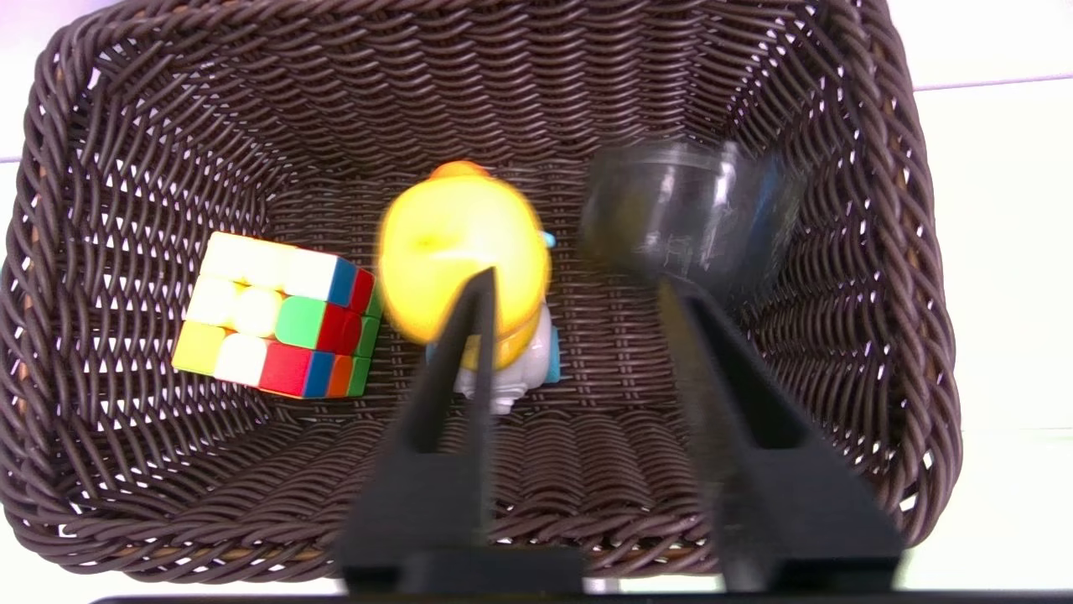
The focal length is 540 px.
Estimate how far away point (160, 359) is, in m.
0.22
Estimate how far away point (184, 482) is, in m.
0.20
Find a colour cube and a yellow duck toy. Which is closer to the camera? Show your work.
Colour cube: pixel (281, 325), depth: about 20.3 cm
Yellow duck toy: pixel (459, 227), depth: about 14.3 cm
Compare the depths: 14.3 < 20.3
Answer: yellow duck toy
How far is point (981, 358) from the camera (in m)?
0.25
